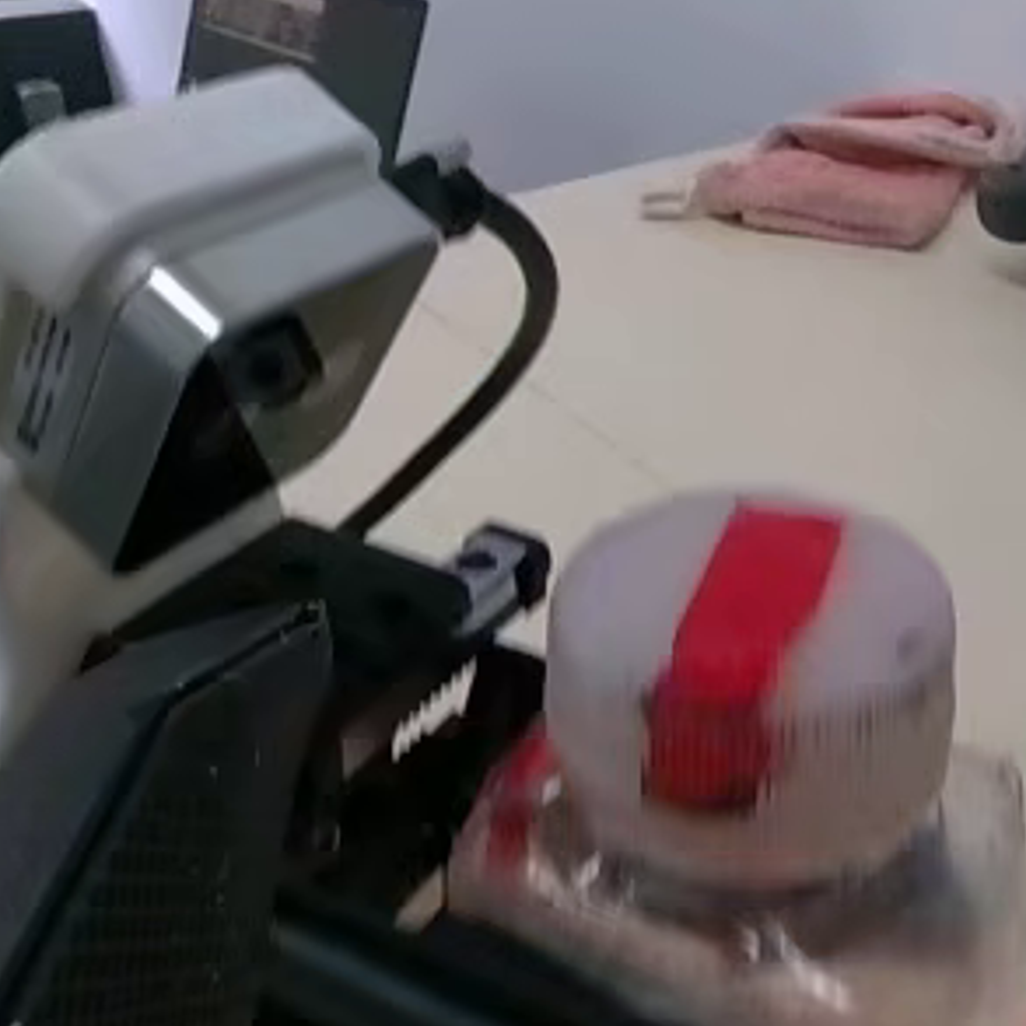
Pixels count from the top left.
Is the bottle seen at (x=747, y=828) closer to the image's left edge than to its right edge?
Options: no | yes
no
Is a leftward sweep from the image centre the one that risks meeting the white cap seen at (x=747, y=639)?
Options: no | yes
no
